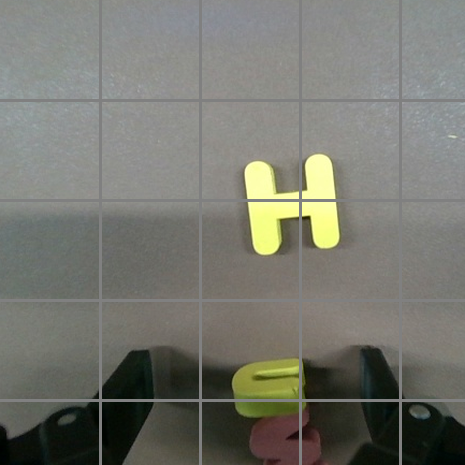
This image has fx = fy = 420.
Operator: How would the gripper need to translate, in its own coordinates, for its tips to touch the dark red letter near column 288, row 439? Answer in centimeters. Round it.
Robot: Move 1cm to the right, 2cm down and 2cm back.
